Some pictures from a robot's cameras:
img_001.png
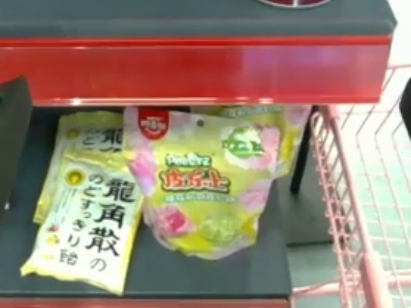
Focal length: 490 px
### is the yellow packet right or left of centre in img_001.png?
Left

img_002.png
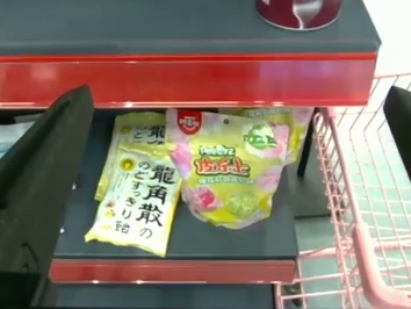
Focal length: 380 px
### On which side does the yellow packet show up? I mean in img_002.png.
Left

